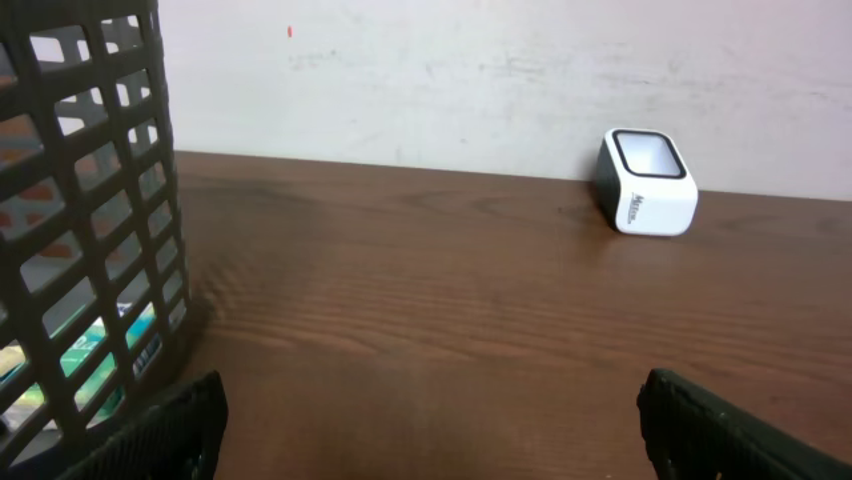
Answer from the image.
How far must the end effector move forward until its tips are level with the scanner? Report lengths in inches.
About 14.6 inches
Does reaching the scanner mean moving the hand left or right?
Right
